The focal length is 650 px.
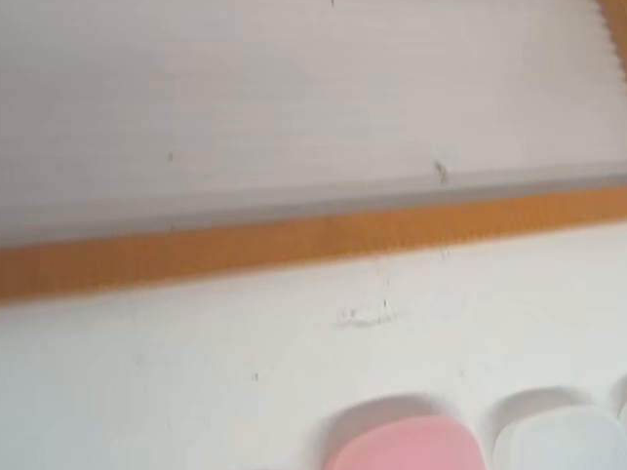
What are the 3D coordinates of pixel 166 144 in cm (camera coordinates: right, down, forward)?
(-6.5, -3.9, 30.5)

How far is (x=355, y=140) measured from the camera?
1.122 ft

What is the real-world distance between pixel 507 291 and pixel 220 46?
196 mm

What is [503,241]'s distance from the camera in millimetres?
368

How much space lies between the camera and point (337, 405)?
0.31 m

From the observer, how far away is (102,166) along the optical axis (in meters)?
0.29

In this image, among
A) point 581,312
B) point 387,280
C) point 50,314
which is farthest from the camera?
point 581,312

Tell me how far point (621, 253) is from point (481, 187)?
108mm

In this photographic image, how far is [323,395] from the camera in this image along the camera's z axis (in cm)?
30.5

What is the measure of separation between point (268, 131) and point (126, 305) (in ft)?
0.34

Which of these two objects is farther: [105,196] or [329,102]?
[329,102]

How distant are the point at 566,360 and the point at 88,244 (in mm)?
254

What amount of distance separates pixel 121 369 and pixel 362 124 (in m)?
0.16

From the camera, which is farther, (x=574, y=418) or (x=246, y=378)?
(x=574, y=418)

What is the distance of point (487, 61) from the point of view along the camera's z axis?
390 mm

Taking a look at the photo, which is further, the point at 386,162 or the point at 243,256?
the point at 386,162

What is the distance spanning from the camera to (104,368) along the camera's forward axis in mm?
277

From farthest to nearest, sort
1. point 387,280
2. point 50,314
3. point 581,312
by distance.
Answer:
1. point 581,312
2. point 387,280
3. point 50,314

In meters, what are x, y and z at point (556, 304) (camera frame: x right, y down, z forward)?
(0.140, 0.037, 0.367)

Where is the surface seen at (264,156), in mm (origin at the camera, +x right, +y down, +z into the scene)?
(-21, -36, 321)

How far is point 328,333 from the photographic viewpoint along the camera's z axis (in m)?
0.32

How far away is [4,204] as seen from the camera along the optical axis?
0.901 ft

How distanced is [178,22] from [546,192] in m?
0.22
